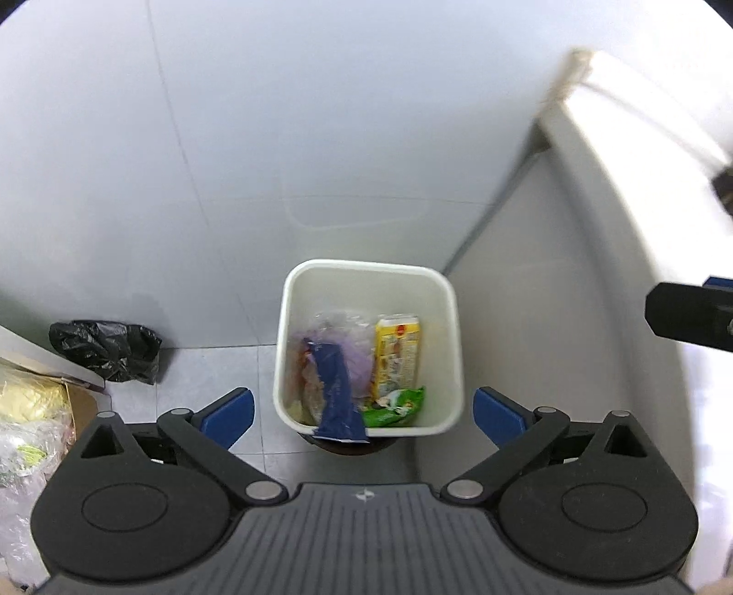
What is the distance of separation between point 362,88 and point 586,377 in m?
0.307

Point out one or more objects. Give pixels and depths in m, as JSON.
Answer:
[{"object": "bin", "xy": [293, 293], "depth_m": 0.435}, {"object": "green wrapper", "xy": [396, 403], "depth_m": 0.488}, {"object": "yellow box", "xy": [397, 353], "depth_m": 0.517}]

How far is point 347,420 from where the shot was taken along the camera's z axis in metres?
0.357

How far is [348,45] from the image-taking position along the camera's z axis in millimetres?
186

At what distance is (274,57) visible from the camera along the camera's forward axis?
187 mm

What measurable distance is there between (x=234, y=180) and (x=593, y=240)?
33.0cm

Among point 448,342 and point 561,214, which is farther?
point 448,342

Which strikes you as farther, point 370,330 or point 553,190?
point 370,330

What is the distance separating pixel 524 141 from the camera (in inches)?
11.06

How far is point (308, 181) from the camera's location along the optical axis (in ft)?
1.051

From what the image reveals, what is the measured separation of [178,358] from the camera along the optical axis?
2.716 feet

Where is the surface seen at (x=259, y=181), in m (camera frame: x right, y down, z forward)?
(-0.106, -0.125, 0.311)

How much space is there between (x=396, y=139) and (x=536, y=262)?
0.188 meters

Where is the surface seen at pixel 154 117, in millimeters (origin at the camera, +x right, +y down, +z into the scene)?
(-176, -158, 209)

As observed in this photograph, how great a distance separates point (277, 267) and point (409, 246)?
191 millimetres

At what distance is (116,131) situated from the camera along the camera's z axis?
0.681ft

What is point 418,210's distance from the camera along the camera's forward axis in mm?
383

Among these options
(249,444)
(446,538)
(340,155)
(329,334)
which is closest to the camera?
(446,538)
